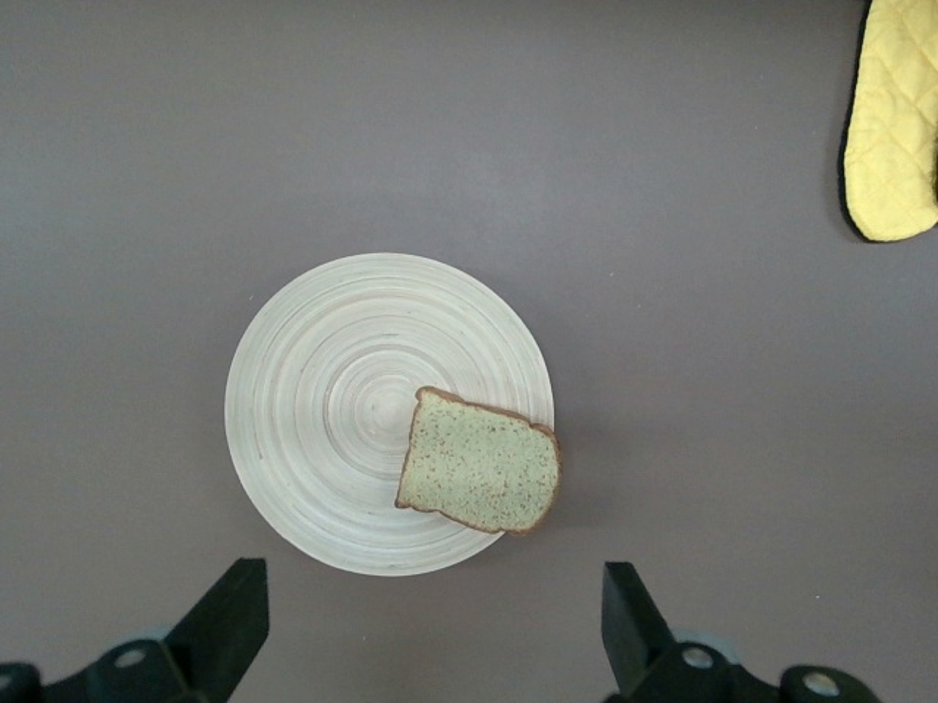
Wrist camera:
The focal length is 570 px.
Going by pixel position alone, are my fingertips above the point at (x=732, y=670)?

Yes.

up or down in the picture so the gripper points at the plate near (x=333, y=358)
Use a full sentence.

To be aimed dead at the plate, I should move in my camera view up.

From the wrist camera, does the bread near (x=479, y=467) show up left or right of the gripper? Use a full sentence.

The bread near (x=479, y=467) lies to the gripper's right.

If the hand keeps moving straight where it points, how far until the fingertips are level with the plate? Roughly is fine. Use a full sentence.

Along where the gripper points, the separation between its tips and the plate is 372 millimeters.

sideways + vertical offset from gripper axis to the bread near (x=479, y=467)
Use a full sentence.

Aligning the claw with the bread near (x=479, y=467) in gripper coordinates takes 15 millimeters right and 66 millimeters down.

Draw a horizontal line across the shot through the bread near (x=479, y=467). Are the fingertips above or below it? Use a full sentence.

The fingertips appear below the bread near (x=479, y=467) in the shot.

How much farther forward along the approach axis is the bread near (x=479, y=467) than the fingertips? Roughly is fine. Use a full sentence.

Ignoring sideways offset, the bread near (x=479, y=467) is ahead of the fingertips along the approach axis by 339 millimeters.

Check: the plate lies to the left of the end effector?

yes

